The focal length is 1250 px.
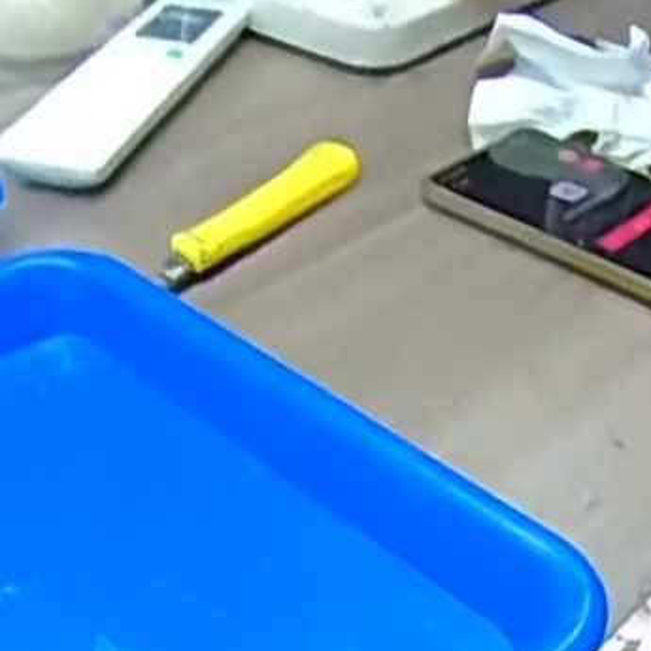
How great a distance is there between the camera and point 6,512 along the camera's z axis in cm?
37.4

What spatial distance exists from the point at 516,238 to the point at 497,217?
11 mm

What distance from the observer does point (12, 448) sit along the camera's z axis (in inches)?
15.50

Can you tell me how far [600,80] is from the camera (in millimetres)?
563

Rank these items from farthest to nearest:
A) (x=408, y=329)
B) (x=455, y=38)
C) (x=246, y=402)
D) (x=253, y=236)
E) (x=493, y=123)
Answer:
(x=455, y=38) > (x=493, y=123) > (x=253, y=236) > (x=408, y=329) > (x=246, y=402)

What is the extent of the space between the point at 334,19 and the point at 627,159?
0.17 m

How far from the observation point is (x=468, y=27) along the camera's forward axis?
0.65 m

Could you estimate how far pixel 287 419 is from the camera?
0.38 meters

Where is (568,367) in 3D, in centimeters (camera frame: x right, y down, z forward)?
(8.7, 1.5, 44.0)

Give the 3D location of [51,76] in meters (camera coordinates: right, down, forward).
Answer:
(-0.131, -0.120, 0.625)

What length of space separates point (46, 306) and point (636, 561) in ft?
0.70

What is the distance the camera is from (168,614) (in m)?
0.34

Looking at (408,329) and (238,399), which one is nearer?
(238,399)

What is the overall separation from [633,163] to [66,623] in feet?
1.08

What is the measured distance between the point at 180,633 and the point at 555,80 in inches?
13.65

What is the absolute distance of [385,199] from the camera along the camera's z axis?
1.746ft

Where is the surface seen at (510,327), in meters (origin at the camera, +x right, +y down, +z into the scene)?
(0.067, 0.001, 0.452)

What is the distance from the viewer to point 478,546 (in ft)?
1.09

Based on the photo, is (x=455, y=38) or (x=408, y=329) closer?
(x=408, y=329)

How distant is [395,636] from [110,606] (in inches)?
3.10

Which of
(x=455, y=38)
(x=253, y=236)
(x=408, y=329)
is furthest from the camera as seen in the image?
(x=455, y=38)

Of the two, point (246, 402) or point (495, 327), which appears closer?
point (246, 402)

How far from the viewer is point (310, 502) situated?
0.37 metres
